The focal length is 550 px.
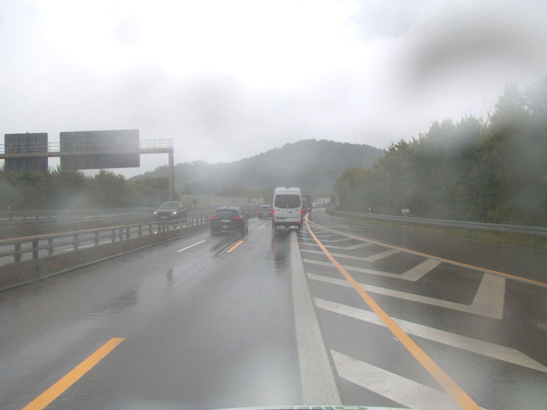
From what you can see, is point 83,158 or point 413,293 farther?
point 83,158

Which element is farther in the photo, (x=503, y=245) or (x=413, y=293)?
(x=503, y=245)

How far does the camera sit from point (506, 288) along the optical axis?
10.5 m

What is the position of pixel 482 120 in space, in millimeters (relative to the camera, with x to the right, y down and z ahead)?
(15511, -5998, 40328)

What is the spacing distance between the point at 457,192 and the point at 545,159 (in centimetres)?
829

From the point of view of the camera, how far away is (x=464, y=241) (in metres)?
29.6

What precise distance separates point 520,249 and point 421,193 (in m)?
22.6

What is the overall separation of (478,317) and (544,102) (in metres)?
20.8

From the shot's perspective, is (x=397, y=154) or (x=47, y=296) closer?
(x=47, y=296)

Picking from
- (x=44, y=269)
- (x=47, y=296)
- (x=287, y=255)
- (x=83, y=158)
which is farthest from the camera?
(x=83, y=158)

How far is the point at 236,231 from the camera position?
28150mm

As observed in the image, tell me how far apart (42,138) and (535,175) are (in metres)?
54.7

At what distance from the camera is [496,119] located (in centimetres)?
3592

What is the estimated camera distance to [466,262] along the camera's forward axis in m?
15.4

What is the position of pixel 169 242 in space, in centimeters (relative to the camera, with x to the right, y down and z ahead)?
(-445, 153, 2389)

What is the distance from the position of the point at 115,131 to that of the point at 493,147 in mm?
45701

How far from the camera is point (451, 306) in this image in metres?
8.70

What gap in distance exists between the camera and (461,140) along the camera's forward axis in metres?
38.0

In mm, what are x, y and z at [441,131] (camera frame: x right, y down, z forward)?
(13213, -5551, 42878)

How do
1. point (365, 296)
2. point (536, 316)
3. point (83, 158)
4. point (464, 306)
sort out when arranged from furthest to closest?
point (83, 158) > point (365, 296) > point (464, 306) > point (536, 316)

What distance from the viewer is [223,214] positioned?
2816 cm

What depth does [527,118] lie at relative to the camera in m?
29.6

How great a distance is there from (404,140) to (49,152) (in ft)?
134
